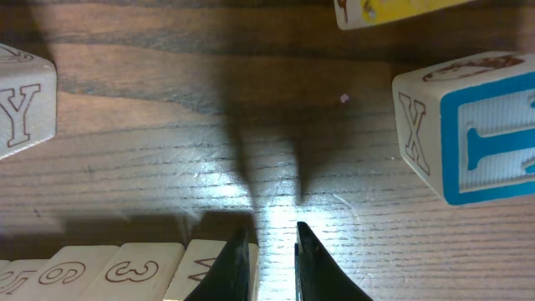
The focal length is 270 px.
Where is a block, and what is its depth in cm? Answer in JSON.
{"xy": [27, 70], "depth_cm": 8.5}
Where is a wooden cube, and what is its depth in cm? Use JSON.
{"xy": [465, 99], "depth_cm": 5.8}
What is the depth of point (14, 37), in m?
0.09
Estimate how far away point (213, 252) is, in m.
0.11
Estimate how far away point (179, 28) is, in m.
0.09
